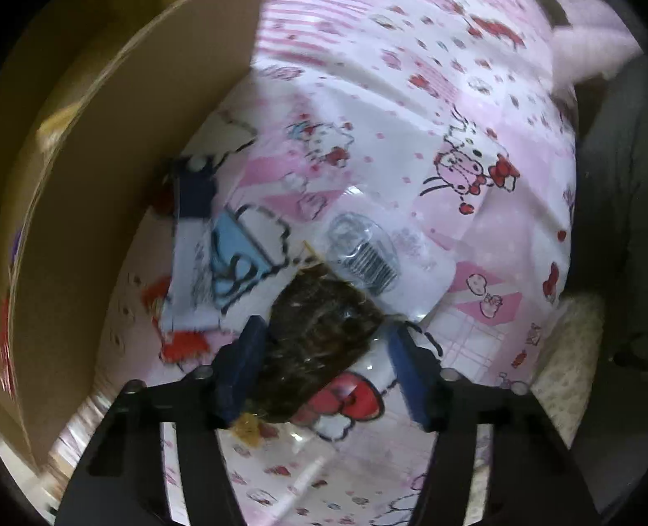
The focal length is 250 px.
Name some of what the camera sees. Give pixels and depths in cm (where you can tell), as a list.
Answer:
- pink cartoon bedsheet (407, 120): 11.6 cm
- cardboard box wall (119, 182)

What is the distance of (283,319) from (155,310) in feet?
0.243

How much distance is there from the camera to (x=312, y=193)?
4.65 inches

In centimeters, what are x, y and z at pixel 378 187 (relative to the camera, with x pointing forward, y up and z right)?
(11.7, 3.7, 2.7)

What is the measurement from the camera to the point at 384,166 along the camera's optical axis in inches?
4.62

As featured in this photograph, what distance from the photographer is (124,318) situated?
4.48 inches

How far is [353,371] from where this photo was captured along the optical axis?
115 millimetres

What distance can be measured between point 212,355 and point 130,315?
5.9 centimetres

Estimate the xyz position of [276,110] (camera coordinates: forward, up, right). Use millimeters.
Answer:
(121, 85, -27)

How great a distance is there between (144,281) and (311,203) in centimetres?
10.2

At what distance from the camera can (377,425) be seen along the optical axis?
0.112 meters

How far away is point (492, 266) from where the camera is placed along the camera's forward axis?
0.374 ft

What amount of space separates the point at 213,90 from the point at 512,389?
18.4 centimetres

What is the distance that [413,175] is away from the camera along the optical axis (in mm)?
116

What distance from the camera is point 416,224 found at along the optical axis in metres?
0.116
